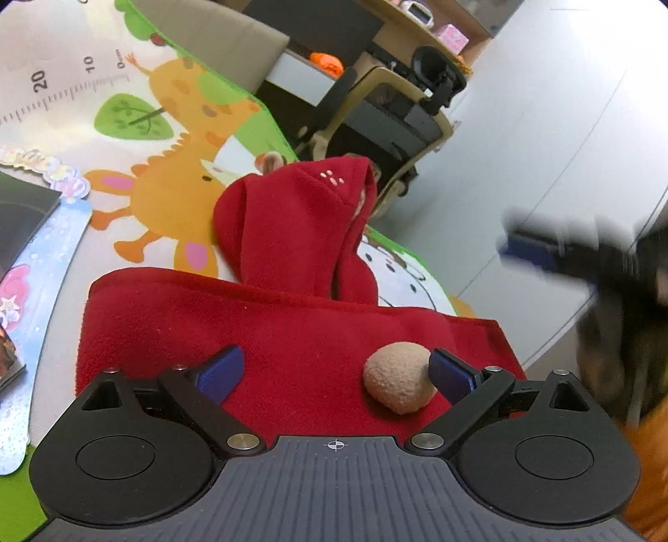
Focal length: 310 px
Input: I'm trying to figure out if point (135, 213) or point (540, 170) is closer to the camera. Which?
[A] point (135, 213)
[B] point (540, 170)
Output: [A]
Input: I'm trying to figure out if point (532, 485) or point (535, 175) is closer to the camera. Which?
[A] point (535, 175)
[B] point (532, 485)
Output: [B]
Input: I'm trying to figure out if point (190, 197) or point (595, 193) is closer to the camera. Which?
[A] point (595, 193)
[B] point (190, 197)
Output: [B]
